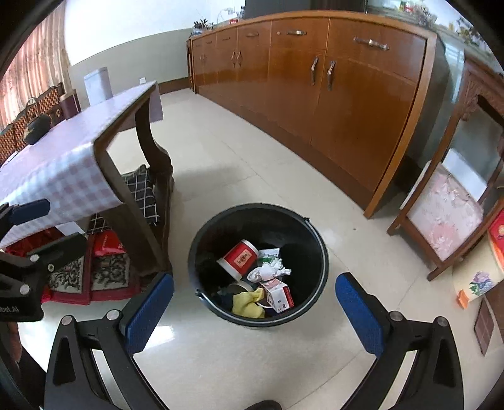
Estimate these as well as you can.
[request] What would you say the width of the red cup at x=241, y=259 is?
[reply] Approximately 8.1 cm.
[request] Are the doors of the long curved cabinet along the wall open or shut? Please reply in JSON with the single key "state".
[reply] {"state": "shut"}
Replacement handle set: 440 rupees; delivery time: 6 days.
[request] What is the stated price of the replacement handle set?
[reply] 440 rupees
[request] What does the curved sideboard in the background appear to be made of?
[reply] Brown polished wood
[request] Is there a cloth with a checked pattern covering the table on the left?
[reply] Yes, the table on the left is covered with a checked cloth.
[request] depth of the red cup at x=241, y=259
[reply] The camera is 40.7 cm from the red cup at x=241, y=259.
